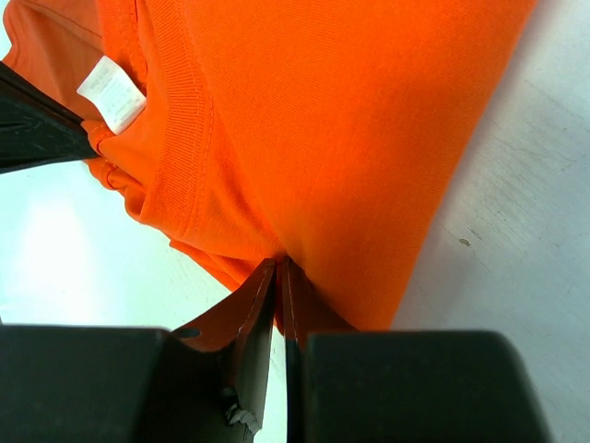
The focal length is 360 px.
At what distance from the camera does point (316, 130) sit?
0.114 m

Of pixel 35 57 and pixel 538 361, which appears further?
pixel 35 57

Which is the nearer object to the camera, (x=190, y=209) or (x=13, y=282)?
(x=190, y=209)

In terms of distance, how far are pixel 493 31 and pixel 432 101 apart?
0.071 ft

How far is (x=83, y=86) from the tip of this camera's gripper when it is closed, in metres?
0.146

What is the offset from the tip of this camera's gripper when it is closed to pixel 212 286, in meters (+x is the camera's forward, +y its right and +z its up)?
(0.041, -0.037, -0.015)

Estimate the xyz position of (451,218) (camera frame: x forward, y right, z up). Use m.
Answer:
(0.113, 0.049, 0.003)

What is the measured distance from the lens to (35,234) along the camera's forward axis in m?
0.366

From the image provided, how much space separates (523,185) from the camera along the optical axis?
0.100 meters

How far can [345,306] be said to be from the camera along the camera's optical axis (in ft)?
0.400

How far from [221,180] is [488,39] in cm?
9.8

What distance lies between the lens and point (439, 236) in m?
0.116

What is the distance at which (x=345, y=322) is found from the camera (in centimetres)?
8.3

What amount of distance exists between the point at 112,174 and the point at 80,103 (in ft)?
0.192

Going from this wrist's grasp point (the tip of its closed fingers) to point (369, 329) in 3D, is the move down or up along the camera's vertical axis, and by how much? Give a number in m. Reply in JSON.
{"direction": "down", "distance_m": 0.018}

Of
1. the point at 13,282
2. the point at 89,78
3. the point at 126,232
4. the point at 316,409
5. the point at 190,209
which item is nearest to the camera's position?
the point at 316,409

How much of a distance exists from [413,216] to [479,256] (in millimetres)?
23

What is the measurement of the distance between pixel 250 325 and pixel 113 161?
150mm

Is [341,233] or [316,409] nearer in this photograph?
[316,409]

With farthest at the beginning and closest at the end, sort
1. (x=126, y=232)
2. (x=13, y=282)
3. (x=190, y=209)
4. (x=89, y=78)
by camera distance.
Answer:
(x=13, y=282), (x=126, y=232), (x=89, y=78), (x=190, y=209)

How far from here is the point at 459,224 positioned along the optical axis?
11.1cm

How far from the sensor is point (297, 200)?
0.398 feet

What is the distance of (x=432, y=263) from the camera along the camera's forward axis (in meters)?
0.117

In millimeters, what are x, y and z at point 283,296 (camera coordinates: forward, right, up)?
(100, -3, -19)

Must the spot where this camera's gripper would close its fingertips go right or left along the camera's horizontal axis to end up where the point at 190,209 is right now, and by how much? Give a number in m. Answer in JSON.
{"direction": "left", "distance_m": 0.037}

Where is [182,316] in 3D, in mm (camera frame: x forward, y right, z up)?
(209, -65, -52)

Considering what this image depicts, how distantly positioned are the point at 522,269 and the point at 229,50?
11.5 centimetres
